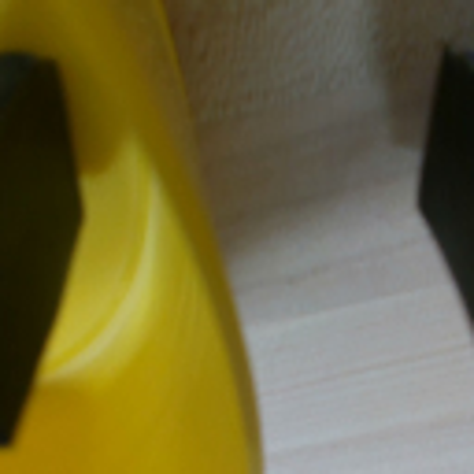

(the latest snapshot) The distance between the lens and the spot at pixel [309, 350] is 4.0 inches.
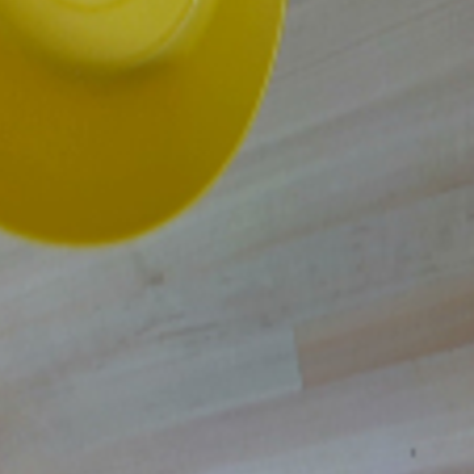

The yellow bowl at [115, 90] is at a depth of 7.1 inches.
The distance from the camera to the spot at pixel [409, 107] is 7.9 inches.
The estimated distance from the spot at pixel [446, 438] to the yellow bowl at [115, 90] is 9.0 inches.
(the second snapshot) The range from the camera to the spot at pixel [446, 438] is 11.5 inches.
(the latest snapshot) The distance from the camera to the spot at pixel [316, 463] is 11.7 inches.
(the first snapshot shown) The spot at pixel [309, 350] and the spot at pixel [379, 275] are 0.8 inches apart.
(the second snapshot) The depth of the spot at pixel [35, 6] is 6.8 inches.
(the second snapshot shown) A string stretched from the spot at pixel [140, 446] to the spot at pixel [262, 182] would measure 5.5 inches.
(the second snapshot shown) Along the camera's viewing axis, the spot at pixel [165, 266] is 9.0 inches out.
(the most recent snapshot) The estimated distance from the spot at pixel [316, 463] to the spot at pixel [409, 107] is 6.5 inches.
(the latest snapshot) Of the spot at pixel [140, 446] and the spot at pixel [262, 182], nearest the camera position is the spot at pixel [262, 182].
